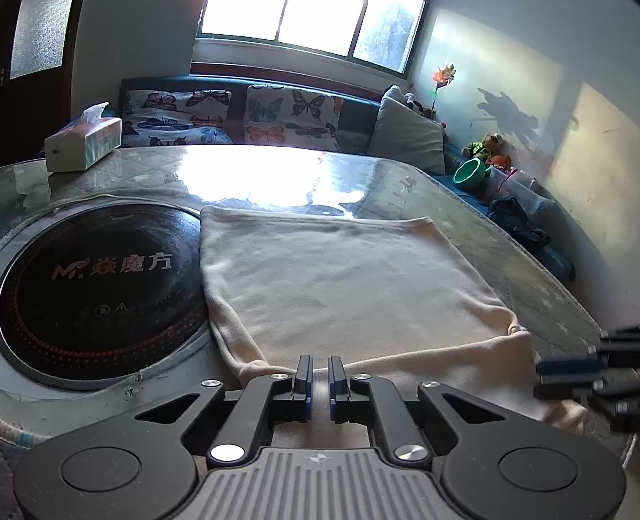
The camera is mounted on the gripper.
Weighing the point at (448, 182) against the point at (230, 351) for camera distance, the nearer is the point at (230, 351).
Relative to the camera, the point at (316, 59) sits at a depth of 2.33 metres.
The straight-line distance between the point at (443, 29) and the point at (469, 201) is 1.96 metres.
